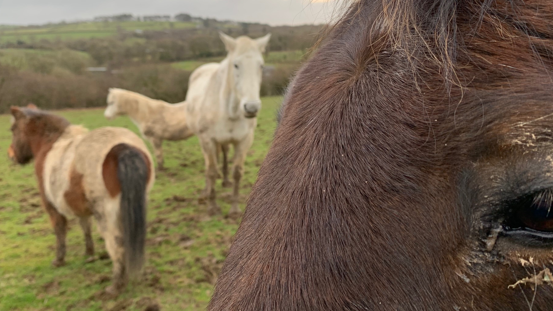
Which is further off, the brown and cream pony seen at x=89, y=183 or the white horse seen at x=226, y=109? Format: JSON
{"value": "white horse"}

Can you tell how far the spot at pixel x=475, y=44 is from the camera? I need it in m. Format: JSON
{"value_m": 0.868}

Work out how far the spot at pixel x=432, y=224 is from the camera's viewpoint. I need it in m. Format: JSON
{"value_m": 0.854}

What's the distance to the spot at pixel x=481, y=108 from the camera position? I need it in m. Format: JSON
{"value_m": 0.840}

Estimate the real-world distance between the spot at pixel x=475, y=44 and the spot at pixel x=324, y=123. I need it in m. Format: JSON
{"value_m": 0.372}

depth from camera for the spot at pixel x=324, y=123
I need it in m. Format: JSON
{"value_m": 0.917}

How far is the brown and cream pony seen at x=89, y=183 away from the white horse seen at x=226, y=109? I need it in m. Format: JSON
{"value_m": 1.209}

